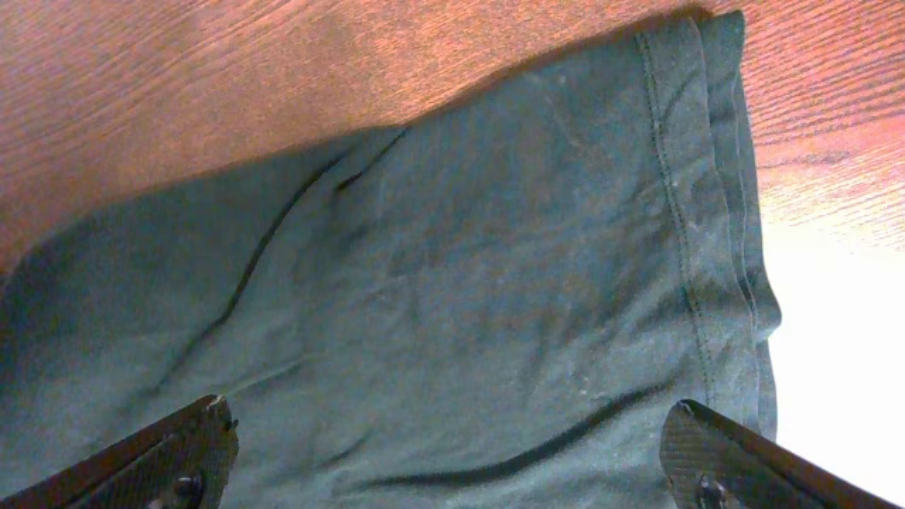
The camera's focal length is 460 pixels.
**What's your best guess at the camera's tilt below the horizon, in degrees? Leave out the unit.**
79

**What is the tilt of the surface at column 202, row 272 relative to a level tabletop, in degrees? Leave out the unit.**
1

